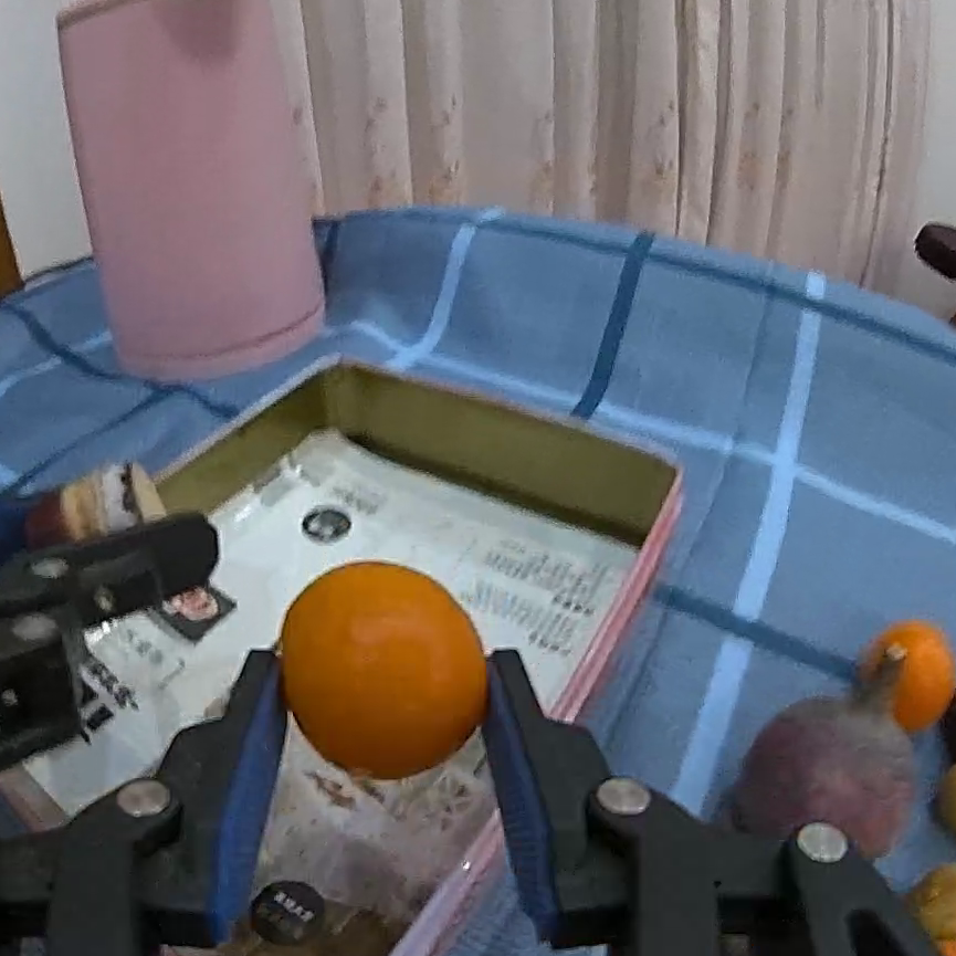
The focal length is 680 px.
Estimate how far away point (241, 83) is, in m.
0.292
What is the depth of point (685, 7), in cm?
100.6
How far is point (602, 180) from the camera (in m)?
1.226
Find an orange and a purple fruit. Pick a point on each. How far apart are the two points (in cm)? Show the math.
Orange: pixel (382, 659), depth: about 10.3 cm
Purple fruit: pixel (830, 758), depth: about 12.3 cm
Gap across the image: about 11.0 cm
Depth gap = 12.3 - 10.3 = 2.0 cm
Total distance = sqrt(gap across the image^2 + depth gap^2) = sqrt(11.0^2 + 2.0^2) = 11.2 cm
